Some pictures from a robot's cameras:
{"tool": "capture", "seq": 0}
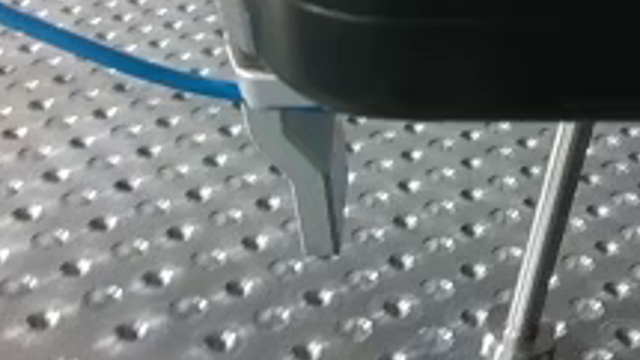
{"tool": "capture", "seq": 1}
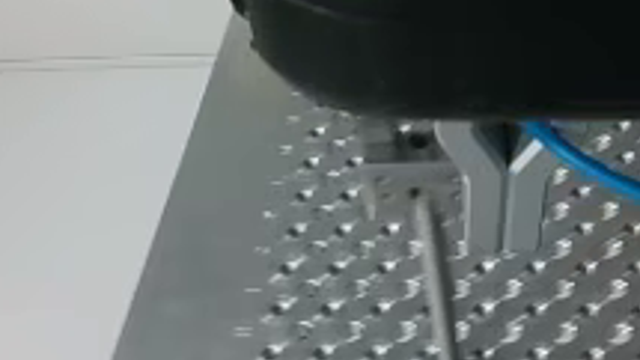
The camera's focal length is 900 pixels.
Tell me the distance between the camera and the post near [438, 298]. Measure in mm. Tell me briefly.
283 mm or so.
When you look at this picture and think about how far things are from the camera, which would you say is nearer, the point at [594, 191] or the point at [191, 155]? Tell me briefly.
Should be the point at [594, 191].
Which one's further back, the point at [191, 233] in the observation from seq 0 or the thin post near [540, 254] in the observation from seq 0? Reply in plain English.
The point at [191, 233] in the observation from seq 0, I'd say.
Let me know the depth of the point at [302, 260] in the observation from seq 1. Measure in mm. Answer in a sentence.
The depth is 377 mm.
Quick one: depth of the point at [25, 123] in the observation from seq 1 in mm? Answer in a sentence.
The depth is 1568 mm.
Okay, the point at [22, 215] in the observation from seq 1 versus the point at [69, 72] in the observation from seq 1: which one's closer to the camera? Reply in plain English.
The point at [22, 215] in the observation from seq 1, by the look of it.
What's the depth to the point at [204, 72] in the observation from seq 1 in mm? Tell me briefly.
1580 mm or so.
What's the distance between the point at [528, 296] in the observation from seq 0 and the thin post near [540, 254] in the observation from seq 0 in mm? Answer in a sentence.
It's about 11 mm.
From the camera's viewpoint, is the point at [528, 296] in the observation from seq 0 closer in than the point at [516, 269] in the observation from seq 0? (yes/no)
yes
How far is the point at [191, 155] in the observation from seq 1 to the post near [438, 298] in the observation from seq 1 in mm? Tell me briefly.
Just about 184 mm.
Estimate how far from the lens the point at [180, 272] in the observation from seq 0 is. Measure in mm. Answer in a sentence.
It's about 234 mm away.
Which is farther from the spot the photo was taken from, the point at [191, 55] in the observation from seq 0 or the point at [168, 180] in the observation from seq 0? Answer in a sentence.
The point at [191, 55] in the observation from seq 0, it's more distant.
